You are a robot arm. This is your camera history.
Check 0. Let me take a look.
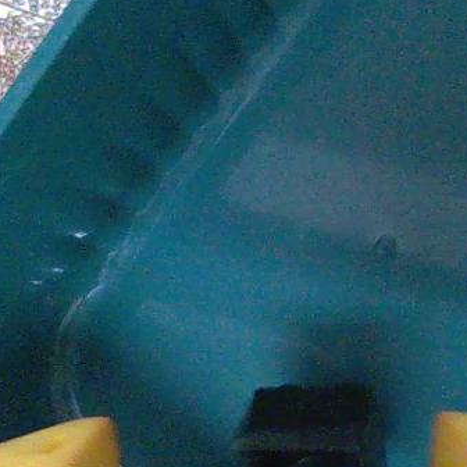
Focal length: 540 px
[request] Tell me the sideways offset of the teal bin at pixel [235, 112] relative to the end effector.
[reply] 1.1 cm left
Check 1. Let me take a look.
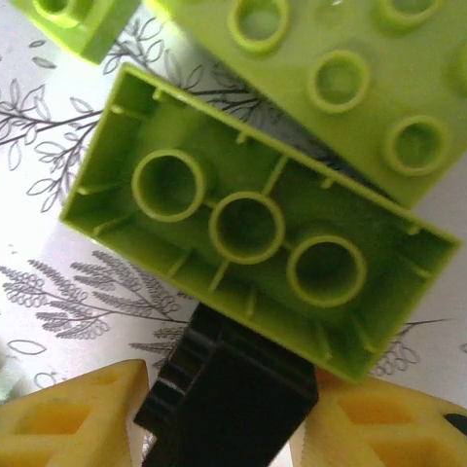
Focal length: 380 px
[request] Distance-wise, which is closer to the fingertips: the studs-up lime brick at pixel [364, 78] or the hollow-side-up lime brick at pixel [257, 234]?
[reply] the hollow-side-up lime brick
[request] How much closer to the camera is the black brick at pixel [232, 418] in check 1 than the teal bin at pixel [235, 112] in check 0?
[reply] 10.5 cm
